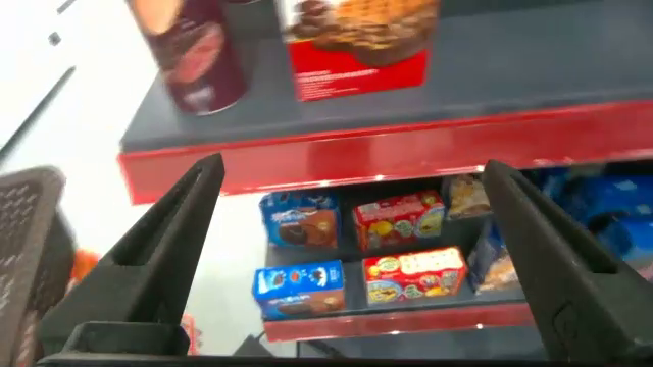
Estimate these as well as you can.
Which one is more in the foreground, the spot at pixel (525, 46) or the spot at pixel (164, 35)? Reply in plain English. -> It's the spot at pixel (164, 35).
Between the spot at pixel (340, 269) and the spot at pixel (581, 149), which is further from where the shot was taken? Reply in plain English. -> The spot at pixel (340, 269) is the farther one.
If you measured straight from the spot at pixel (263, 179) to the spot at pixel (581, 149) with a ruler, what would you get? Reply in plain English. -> Best guess: 22.9 cm.
